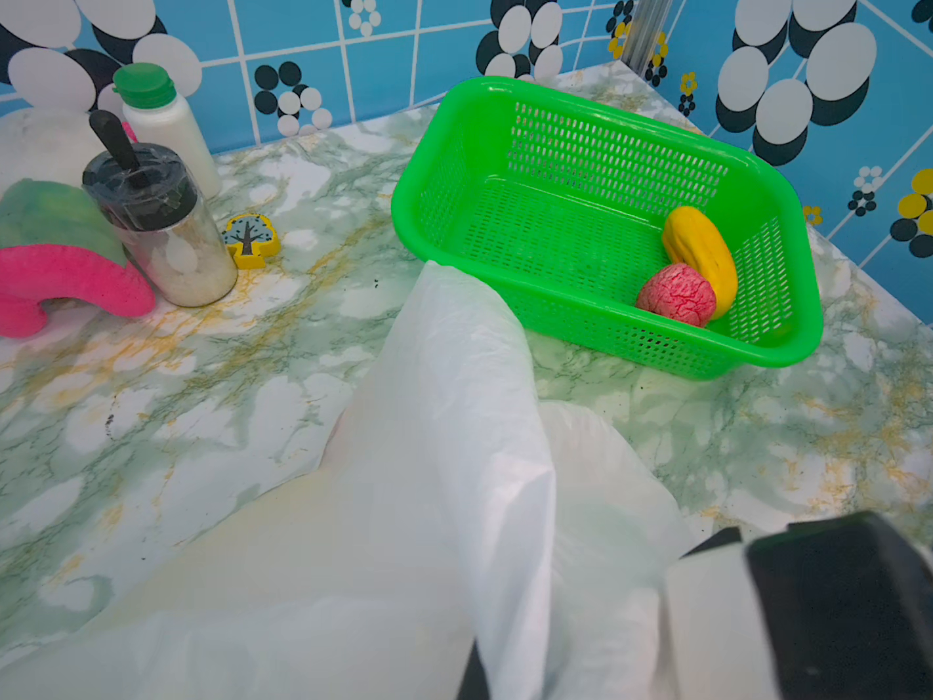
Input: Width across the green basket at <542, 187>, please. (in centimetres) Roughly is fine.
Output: Roughly 25 centimetres.
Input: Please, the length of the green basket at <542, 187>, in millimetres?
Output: Approximately 374 millimetres.
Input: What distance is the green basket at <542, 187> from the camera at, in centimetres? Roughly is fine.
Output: About 54 centimetres.
